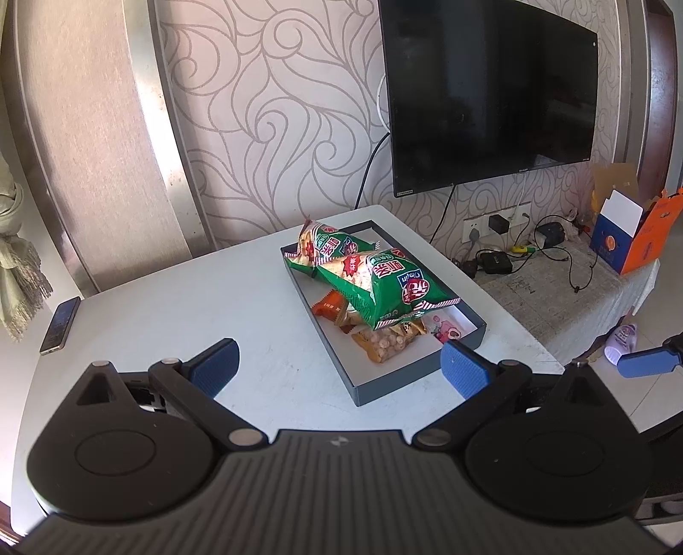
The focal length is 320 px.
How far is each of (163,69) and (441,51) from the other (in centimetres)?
59.3

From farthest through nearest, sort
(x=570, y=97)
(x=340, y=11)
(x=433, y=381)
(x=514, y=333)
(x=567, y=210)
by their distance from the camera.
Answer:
(x=567, y=210) > (x=570, y=97) > (x=340, y=11) > (x=514, y=333) > (x=433, y=381)

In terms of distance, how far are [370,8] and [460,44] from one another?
0.733ft

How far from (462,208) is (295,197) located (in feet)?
1.72

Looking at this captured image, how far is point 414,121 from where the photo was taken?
25.61 inches

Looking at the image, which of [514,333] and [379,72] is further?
[379,72]

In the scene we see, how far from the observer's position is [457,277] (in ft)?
1.55

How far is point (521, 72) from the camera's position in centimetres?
64.7

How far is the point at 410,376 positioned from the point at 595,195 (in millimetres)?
1365

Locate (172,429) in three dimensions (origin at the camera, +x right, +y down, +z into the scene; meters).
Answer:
(-0.037, 0.035, 0.057)

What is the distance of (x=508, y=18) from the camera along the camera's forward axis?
547 millimetres

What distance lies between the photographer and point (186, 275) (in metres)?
0.57

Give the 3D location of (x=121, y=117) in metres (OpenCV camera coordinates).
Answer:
(-0.435, -0.301, 0.465)

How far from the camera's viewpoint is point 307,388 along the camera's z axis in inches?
13.65

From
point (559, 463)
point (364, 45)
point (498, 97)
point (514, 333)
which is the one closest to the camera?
point (559, 463)

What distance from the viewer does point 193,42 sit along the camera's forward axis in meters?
0.48

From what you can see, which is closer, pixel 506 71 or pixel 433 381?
pixel 433 381

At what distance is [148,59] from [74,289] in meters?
0.57

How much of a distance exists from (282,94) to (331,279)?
0.47 meters

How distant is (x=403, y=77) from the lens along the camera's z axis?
58.4cm

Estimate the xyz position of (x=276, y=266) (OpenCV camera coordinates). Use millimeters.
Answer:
(-114, -5, 555)

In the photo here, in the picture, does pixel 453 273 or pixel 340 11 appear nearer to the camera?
pixel 453 273

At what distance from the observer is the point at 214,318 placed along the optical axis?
460mm
